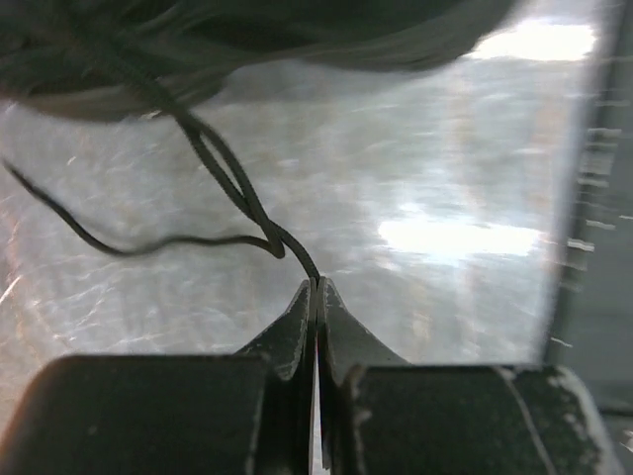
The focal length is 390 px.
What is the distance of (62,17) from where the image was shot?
124mm

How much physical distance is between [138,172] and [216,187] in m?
0.041

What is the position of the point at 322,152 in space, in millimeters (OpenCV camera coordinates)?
(0, -43, 193)

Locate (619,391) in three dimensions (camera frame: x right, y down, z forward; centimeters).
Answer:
(16.6, 8.5, 21.5)

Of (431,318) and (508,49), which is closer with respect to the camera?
(508,49)

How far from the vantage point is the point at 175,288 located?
21.5cm

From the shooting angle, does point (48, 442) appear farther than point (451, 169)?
No

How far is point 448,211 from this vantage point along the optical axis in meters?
0.197

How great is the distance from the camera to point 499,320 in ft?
0.688

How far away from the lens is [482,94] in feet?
0.600

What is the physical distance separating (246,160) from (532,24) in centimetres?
14.8

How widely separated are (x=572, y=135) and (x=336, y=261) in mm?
131

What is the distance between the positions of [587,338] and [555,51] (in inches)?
5.83

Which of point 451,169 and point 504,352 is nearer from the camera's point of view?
point 451,169

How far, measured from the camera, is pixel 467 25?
0.465 ft

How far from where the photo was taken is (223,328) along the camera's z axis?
0.219 m

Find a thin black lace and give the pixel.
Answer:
(232, 182)

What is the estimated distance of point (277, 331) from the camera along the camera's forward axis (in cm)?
9.4
